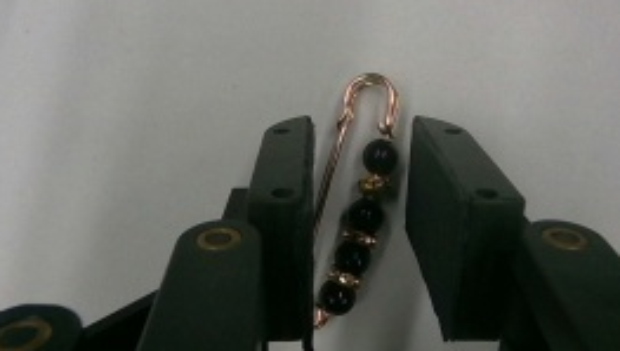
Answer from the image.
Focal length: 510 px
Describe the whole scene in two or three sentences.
A dark two-jawed gripper reaches in from the bottom of the view, with its jaws open on either side of a pin. The pin is a coppery metal safety-pin shape with four round black beads and small gold-coloured spacers. It lies on a plain, light grey surface.
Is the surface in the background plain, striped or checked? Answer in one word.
Plain
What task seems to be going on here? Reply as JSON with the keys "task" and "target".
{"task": "positioning the open gripper to grasp an object", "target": "pin with black beads"}
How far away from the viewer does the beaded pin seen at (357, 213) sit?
0.107 metres.
